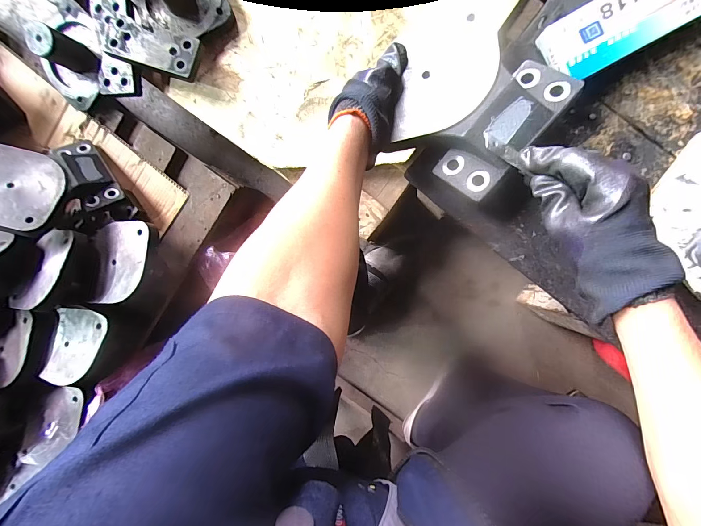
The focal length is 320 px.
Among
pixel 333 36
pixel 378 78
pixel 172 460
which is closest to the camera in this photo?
pixel 172 460

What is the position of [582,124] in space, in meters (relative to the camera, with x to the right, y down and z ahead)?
(0.242, -0.144, 0.335)

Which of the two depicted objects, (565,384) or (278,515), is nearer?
(278,515)

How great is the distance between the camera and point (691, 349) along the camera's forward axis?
0.224m

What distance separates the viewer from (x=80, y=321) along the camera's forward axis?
512 mm

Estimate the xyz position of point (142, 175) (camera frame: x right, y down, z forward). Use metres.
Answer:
(-0.357, -0.150, 0.550)

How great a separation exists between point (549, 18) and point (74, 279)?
27.44 inches

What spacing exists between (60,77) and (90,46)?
0.071 m

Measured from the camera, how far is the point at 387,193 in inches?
21.22

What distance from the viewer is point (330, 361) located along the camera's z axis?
17.0cm

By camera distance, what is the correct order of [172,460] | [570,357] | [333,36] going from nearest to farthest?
1. [172,460]
2. [333,36]
3. [570,357]

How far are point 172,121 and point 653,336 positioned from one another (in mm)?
798

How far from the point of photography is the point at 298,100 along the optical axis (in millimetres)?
515

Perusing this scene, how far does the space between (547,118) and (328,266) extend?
26.1 cm

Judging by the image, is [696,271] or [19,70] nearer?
[696,271]

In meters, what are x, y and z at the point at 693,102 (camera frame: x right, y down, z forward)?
(0.343, -0.161, 0.322)

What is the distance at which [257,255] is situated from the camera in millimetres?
189

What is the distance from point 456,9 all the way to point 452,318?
540mm

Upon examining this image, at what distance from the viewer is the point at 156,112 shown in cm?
65.7

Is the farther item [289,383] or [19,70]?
[19,70]

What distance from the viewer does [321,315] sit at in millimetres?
185

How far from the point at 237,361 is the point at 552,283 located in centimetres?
33.5

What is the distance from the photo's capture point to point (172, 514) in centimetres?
9.6
